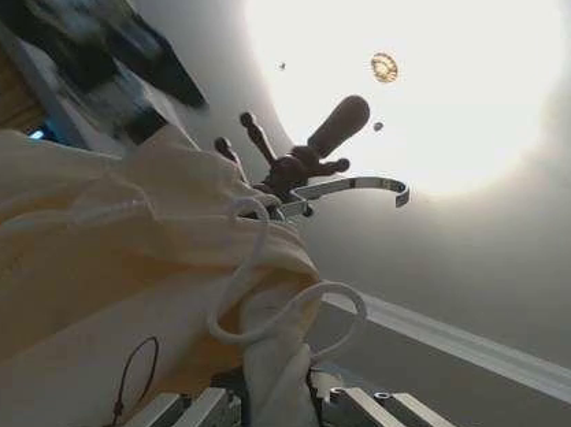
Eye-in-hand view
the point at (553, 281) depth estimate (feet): 7.8
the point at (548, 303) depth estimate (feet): 8.2
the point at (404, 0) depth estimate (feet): 6.6
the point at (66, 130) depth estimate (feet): 14.8
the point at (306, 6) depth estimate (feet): 7.6
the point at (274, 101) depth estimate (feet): 9.5
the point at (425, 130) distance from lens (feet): 7.6
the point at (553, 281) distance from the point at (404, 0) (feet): 4.4
